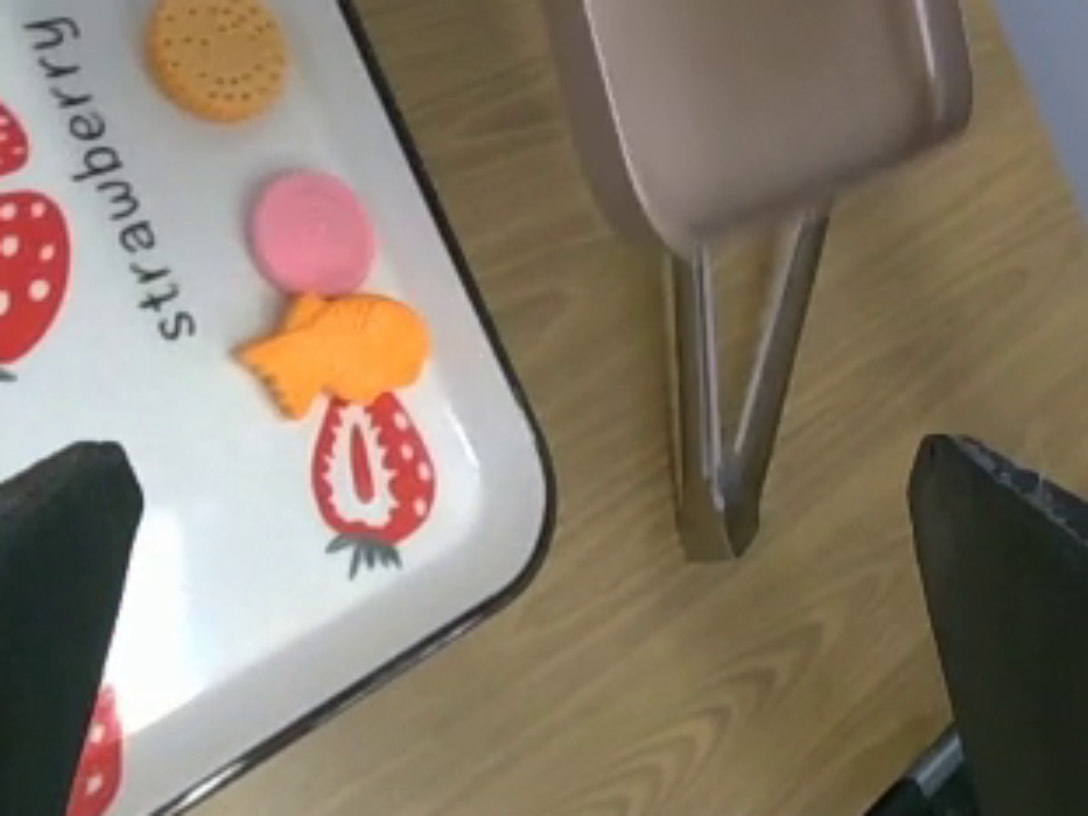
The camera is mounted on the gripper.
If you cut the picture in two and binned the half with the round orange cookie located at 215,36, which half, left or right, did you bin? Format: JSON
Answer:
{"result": "left"}
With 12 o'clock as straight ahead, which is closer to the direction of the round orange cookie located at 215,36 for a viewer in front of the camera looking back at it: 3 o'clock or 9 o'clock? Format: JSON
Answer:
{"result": "3 o'clock"}
